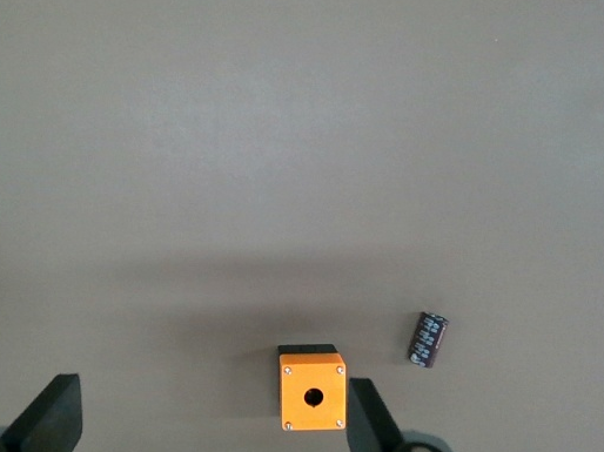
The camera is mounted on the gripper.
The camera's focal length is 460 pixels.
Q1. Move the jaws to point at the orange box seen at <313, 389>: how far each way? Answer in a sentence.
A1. To face the orange box seen at <313, 389> head-on, the hand should translate 9 centimeters to the right and 17 centimeters down.

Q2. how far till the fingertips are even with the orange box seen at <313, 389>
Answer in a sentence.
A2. The along-axis distance from the fingertips to the orange box seen at <313, 389> works out to 35 centimeters.

